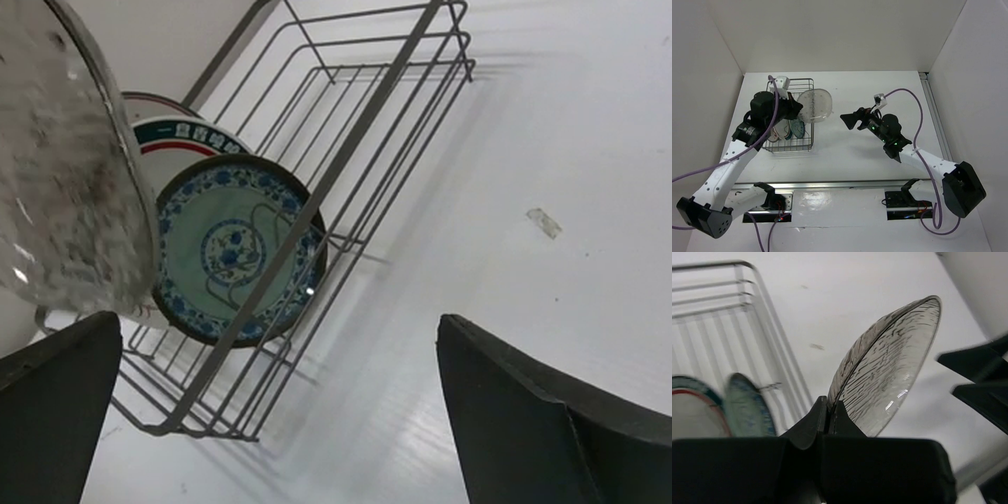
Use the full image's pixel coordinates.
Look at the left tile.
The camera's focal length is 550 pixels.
- axial distance tip to the held plate at (4, 134): 3.7 in
- axial distance tip to the teal-blue patterned plate at (236, 253): 7.9 in
- the held plate at (4, 134) L/R: left
- lateral correction for the teal-blue patterned plate at (236, 253): left by 1.7 in
